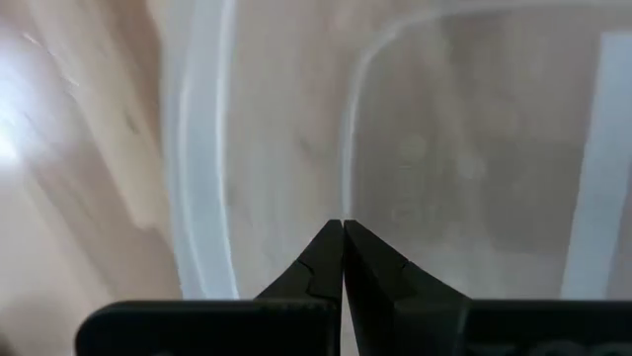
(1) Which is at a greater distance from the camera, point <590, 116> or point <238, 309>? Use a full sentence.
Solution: Between point <590, 116> and point <238, 309>, the more distant from the lens is point <590, 116>.
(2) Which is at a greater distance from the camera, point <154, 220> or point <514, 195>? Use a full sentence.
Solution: Between point <154, 220> and point <514, 195>, the more distant from the lens is point <154, 220>.
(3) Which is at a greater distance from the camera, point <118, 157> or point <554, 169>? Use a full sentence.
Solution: Between point <118, 157> and point <554, 169>, the more distant from the lens is point <118, 157>.
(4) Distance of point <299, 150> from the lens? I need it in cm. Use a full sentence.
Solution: Relative to the camera, point <299, 150> sits at a depth of 10.9 cm.
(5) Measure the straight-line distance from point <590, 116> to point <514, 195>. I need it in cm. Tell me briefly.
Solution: Straight-line distance, point <590, 116> to point <514, 195>: 3.0 cm.
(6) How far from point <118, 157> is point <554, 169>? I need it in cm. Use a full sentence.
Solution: Between point <554, 169> and point <118, 157>, the distance is 15.1 cm.
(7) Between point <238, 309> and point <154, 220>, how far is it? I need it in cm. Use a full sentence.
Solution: A straight line from point <154, 220> to point <238, 309> would be 10.5 cm long.
